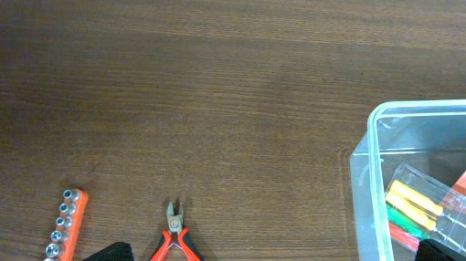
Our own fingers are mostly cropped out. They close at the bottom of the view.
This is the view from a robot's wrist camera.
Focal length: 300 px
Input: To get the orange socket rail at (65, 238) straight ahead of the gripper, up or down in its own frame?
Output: down
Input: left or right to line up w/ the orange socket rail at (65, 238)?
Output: left
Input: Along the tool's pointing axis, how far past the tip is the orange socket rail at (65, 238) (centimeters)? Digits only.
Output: 14.0
